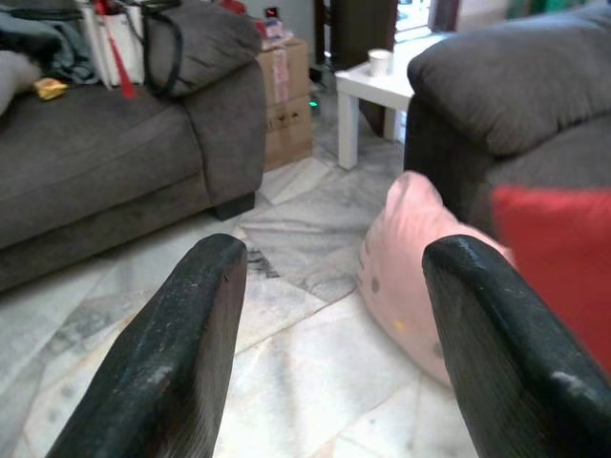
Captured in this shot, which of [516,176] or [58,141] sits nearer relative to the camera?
[516,176]

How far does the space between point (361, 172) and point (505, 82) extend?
706 mm

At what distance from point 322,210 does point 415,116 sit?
1.545ft

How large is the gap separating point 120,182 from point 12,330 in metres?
0.433

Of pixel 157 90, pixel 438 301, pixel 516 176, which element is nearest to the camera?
pixel 438 301

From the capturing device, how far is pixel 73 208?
85.7 cm

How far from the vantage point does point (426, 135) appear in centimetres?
76.5

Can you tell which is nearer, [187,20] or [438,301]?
[438,301]

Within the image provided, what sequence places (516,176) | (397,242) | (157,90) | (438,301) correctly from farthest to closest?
1. (157,90)
2. (397,242)
3. (516,176)
4. (438,301)

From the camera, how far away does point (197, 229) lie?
1.138 m

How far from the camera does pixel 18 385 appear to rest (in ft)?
2.644

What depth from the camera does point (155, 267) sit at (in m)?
1.031

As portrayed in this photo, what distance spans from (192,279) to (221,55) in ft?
2.919

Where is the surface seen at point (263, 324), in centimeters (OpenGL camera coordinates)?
(-10.3, -22.4, -89.2)

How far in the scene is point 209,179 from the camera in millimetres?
1029

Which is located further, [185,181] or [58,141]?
[185,181]

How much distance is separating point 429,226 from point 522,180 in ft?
0.548

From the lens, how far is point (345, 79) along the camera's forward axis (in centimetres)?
113.1

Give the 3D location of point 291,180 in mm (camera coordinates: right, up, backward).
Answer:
(-57, 156, -1297)

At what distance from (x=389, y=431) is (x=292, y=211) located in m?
0.666

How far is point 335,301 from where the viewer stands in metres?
0.932

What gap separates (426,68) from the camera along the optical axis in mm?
687

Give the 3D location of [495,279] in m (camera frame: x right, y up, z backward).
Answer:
(0.036, -0.010, -0.074)
